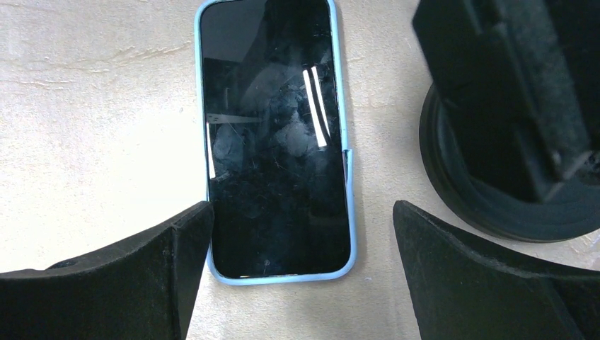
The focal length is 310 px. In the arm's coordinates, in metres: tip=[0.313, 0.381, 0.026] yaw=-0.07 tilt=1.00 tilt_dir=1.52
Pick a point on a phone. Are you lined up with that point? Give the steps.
Phone: at (278, 152)
Going straight down, the gripper lands at: (303, 206)
Offset right in the picture ~ -0.013 m
Offset up in the picture ~ 0.029 m
Picture right, in the arm's axes = (cos(yaw), sin(yaw)) = (cos(-0.07), sin(-0.07)) = (0.998, -0.070)
Picture up, in the arm's axes = (-sin(yaw), cos(yaw)) = (0.070, 0.998)
Move = offset right * picture right + offset up * picture up = -0.013 * (0.998, -0.070) + 0.029 * (0.070, 0.998) = (-0.011, 0.030) m
Target = tip + move = (0.313, 0.381) + (-0.011, 0.030) = (0.302, 0.411) m
Length of the move = sqrt((-0.011)**2 + 0.030**2) = 0.032 m
Lined up (within 0.02 m)? 0.032 >= 0.02, so no
